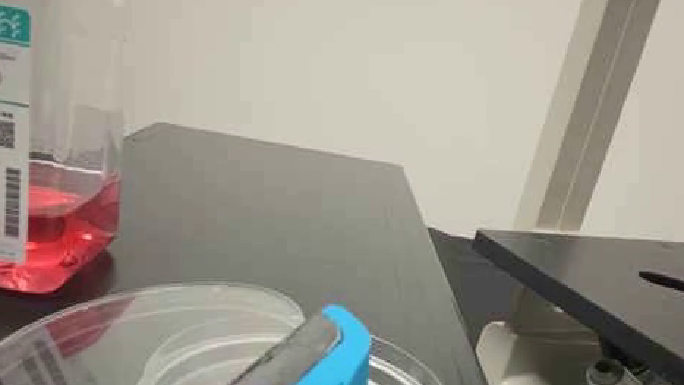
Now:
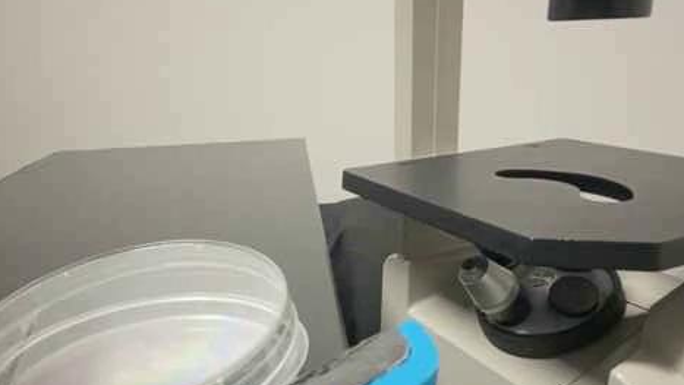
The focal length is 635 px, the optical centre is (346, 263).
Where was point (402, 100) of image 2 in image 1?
[541, 167]
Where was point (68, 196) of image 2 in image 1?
[185, 181]
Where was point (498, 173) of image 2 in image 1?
[643, 274]
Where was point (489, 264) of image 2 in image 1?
[624, 371]
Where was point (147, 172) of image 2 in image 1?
[256, 170]
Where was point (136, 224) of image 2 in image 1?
[261, 233]
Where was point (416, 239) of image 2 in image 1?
[528, 313]
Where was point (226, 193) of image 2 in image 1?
[341, 217]
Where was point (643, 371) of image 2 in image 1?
out of view
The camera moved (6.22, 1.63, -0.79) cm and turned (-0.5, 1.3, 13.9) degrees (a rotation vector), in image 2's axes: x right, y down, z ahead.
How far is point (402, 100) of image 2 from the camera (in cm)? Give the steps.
In image 1: (541, 167)
Lens distortion: small
With the camera's turn undone = (541, 167) rotated by (0.5, -1.3, -13.9) degrees = (497, 120)
Parallax in x = 497 - 402 = 95 px
Pixels from centre = 497 - 346 = 151 px
Depth = (focal length * move right - pixels from centre * move ahead) / parallax = (635 * 6.22 - 151 * (-0.79)) / 95 = (3949.7 - (-119.29)) / 95 = 4068.99 / 95 = 42.8 cm
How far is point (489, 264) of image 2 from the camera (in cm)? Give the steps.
In image 1: (624, 371)
Lens distortion: small
With the camera's turn undone = (624, 371) rotated by (0.5, -1.3, -13.9) degrees = (624, 297)
Parallax in x = 624 - 489 = 135 px
Pixels from centre = 624 - 346 = 278 px
Depth = (focal length * move right - pixels from centre * move ahead) / parallax = (635 * 6.22 - 278 * (-0.79)) / 135 = (3949.7 - (-219.62)) / 135 = 4169.32 / 135 = 30.9 cm
